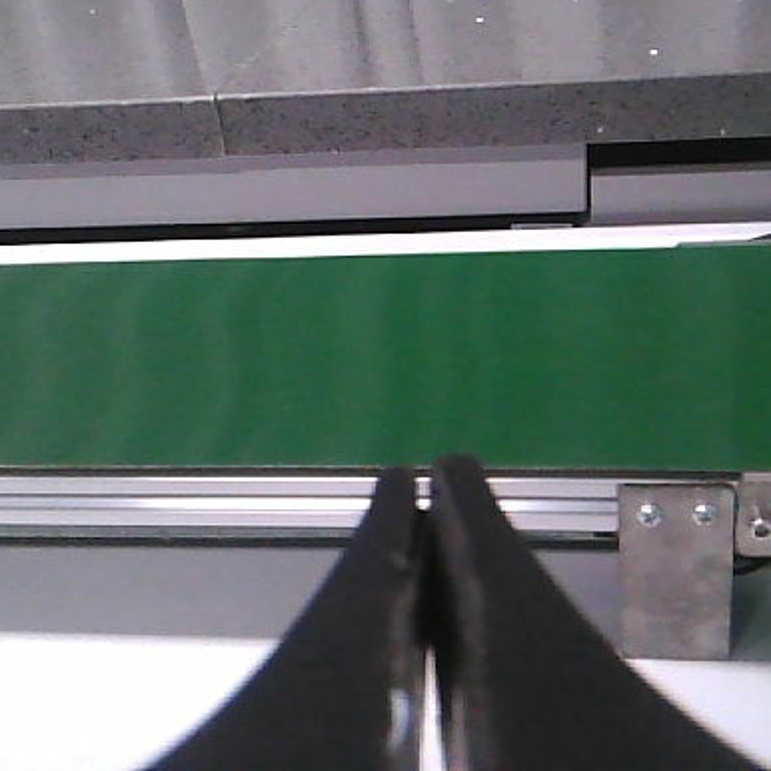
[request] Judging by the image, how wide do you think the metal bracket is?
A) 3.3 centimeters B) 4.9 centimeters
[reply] A
